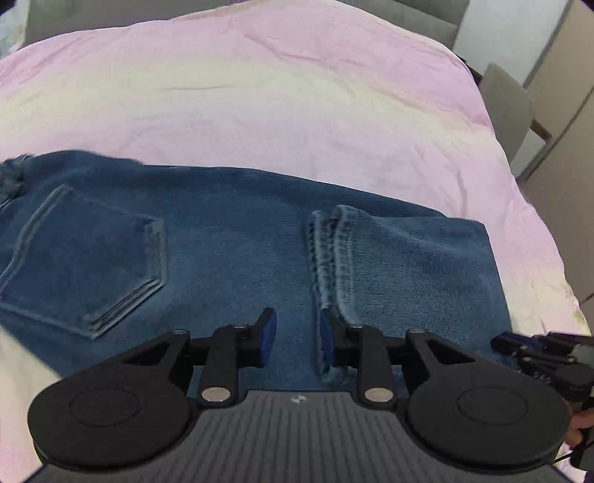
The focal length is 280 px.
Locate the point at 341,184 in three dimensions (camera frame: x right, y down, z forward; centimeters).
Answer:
(5.4, -7.9, 33.4)

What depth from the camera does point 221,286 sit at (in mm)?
191

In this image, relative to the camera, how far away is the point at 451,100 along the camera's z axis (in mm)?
646

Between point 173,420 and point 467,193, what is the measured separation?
512 mm

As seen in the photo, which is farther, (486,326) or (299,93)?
(299,93)

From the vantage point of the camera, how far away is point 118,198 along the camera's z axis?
0.208 meters

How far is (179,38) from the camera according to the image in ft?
1.579

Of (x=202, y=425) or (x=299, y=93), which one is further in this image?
(x=299, y=93)

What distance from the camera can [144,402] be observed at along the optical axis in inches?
2.03

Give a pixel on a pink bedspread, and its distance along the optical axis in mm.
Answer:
(259, 93), 407 mm

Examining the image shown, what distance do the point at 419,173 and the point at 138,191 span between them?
39.6cm

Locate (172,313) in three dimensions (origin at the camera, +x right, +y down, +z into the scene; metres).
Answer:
(-0.085, 0.044, 0.171)

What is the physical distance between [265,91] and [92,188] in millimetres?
326

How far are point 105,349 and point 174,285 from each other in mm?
70

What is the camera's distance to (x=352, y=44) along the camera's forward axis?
60.9 centimetres

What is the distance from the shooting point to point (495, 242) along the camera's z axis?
36.6cm

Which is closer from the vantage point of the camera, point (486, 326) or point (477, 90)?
point (486, 326)

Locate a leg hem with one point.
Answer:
(338, 260)

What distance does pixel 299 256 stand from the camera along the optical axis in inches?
8.59
